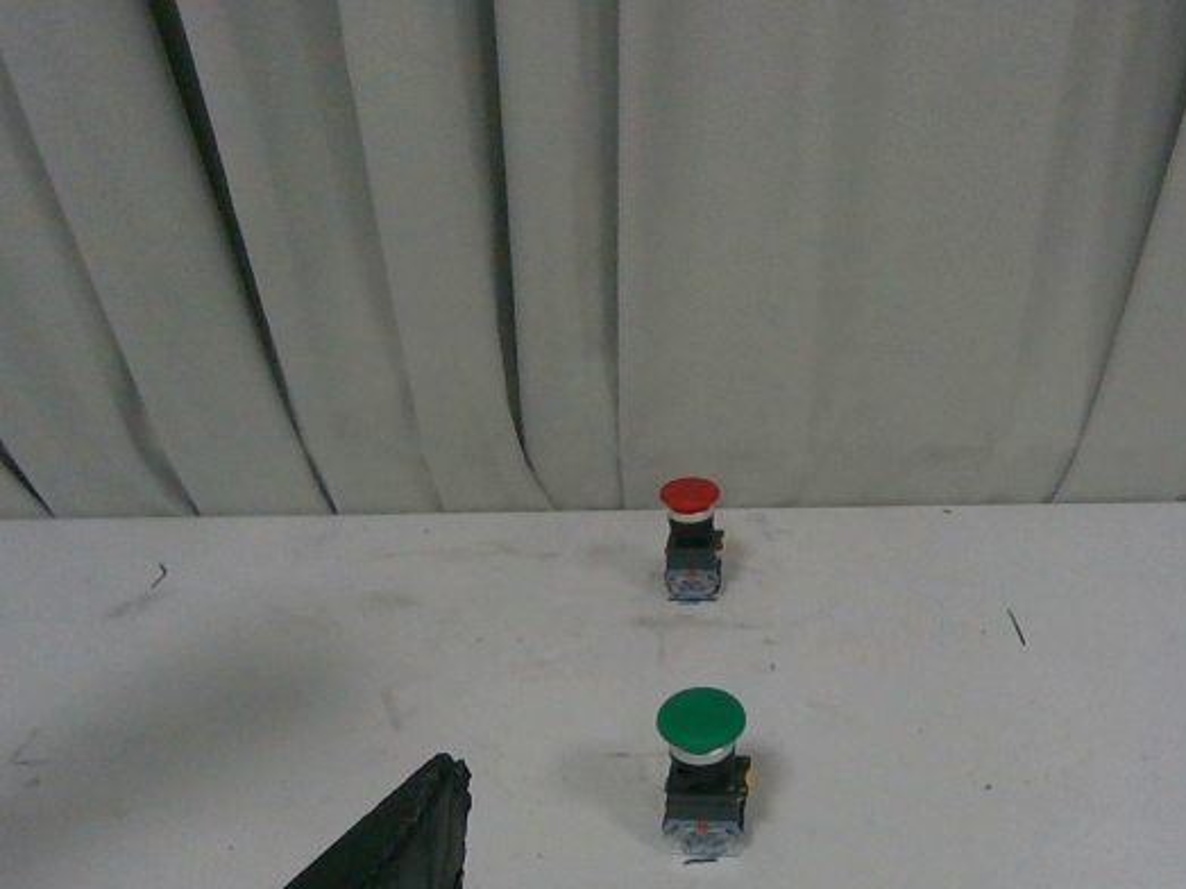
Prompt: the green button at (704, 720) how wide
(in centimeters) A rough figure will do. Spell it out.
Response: Four centimetres

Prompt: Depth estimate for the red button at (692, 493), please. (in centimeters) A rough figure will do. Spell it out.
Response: Fifty-seven centimetres

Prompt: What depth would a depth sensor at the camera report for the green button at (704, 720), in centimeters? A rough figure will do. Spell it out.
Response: Thirty-eight centimetres

